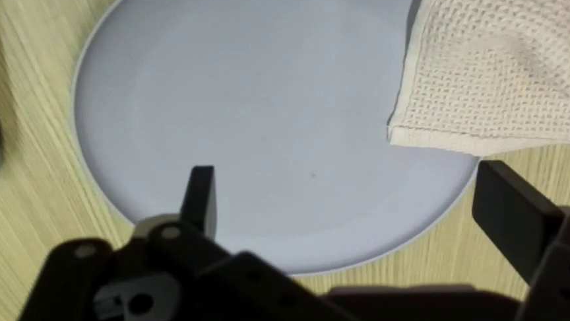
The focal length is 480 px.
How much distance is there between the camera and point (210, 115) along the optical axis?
31.5 centimetres

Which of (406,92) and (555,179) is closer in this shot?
(406,92)

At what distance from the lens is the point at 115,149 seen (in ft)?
1.074

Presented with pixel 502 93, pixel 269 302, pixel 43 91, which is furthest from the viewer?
pixel 43 91

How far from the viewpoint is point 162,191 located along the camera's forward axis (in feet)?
1.170

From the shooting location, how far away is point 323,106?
310 millimetres

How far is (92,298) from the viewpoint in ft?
0.309

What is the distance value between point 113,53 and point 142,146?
76 millimetres

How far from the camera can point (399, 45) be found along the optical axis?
0.282 meters

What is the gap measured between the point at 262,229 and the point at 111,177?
0.121 meters

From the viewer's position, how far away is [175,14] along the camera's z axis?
0.873 ft

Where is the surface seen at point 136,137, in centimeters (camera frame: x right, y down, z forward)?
(-10.2, -1.6, 32.5)

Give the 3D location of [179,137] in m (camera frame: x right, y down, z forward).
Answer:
(-0.073, -0.016, 0.326)

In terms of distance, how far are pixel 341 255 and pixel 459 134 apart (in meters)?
0.143

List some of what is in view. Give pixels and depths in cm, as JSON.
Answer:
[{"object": "plate", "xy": [256, 81], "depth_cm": 29.8}, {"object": "cloth", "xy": [541, 40], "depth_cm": 23.5}]

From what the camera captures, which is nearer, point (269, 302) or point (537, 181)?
point (269, 302)

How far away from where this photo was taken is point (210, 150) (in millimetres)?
333

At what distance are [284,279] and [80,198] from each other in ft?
1.057
